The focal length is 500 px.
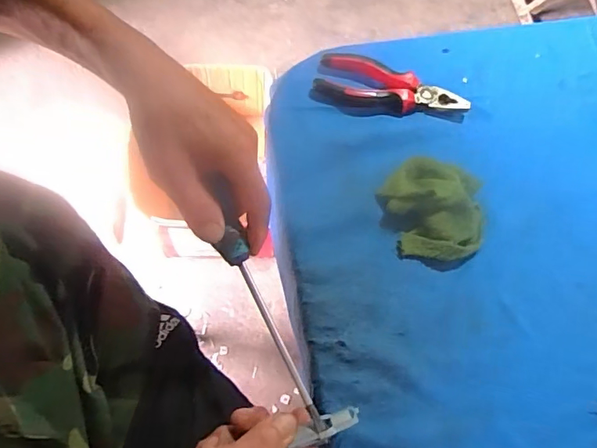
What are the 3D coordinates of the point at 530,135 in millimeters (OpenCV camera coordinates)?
(241, -92, 520)

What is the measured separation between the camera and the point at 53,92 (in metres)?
1.19

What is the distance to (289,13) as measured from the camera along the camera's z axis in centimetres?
137.3

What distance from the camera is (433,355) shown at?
1.403 feet

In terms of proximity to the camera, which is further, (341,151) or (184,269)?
(184,269)

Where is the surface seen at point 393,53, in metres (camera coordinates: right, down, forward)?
(0.105, -0.188, 0.552)

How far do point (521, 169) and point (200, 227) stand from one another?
336 mm

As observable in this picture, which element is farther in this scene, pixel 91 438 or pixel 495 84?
pixel 495 84

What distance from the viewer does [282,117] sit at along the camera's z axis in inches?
20.32

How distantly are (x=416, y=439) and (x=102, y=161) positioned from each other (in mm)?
894

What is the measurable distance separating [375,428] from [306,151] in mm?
262

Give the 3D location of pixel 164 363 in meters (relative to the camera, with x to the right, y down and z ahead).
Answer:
(-0.122, 0.127, 0.456)

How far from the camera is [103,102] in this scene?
1137 millimetres

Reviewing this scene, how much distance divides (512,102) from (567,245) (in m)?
0.16

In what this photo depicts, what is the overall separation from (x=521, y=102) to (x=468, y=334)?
0.26 metres

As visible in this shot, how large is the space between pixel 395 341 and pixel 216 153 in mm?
225

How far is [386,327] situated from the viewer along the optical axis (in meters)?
0.43

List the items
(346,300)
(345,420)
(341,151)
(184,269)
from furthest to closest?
(184,269) → (341,151) → (346,300) → (345,420)

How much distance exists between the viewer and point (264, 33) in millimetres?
1305

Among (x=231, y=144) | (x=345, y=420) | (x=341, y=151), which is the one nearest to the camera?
(x=231, y=144)

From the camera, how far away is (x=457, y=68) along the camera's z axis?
1.787ft

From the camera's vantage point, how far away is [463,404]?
0.41m
